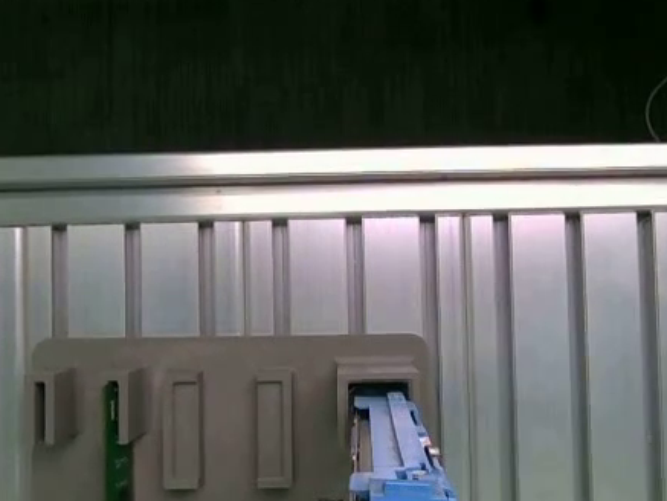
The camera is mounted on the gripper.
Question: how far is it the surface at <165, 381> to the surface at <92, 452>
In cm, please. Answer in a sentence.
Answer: That's roughly 5.6 cm.

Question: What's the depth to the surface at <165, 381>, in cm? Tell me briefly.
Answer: Looks like 30.6 cm.

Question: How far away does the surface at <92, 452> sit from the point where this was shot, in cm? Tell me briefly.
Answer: 31.4 cm.

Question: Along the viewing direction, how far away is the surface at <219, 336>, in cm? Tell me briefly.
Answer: 31.4 cm.

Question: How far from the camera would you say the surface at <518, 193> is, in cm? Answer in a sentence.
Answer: Its depth is about 32.4 cm.

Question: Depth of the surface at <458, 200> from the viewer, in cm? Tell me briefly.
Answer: Approximately 32.5 cm.

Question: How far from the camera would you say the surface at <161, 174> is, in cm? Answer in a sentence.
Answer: That's 32.6 cm.

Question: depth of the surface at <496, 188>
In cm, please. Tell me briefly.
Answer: About 32.5 cm.

